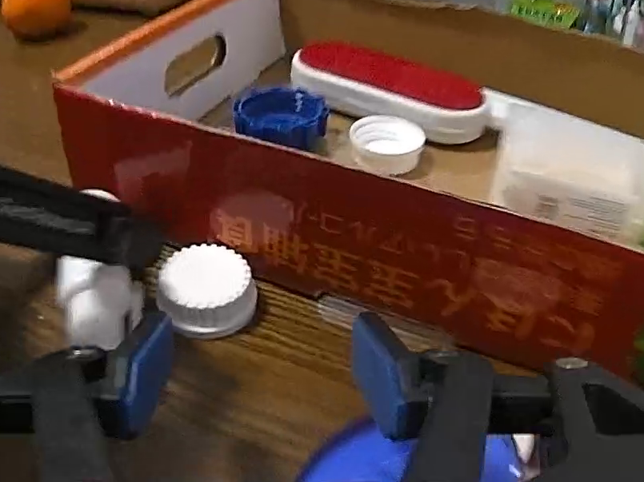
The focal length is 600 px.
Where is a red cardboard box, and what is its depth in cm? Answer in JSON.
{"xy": [526, 291], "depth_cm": 18.9}
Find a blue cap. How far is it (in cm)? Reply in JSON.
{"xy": [290, 117], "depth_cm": 34.0}
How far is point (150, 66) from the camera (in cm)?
31.1
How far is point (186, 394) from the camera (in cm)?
20.5
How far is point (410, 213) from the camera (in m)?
0.194
